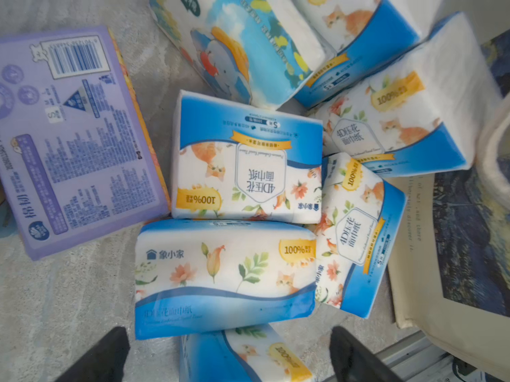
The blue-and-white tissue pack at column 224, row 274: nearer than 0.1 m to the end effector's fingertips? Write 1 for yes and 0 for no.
1
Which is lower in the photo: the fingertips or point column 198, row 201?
The fingertips.
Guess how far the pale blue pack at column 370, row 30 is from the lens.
Approximately 0.159 m.
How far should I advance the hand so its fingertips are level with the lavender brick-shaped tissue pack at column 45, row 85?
Approximately 0.106 m.
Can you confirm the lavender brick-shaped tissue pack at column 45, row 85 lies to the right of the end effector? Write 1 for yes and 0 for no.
0
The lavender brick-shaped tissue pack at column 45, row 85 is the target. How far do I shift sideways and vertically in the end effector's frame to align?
0.122 m left, then 0.087 m up.
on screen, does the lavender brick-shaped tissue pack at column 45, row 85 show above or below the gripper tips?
Above.
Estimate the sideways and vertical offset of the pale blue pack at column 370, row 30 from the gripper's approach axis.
0.099 m right, then 0.119 m up.
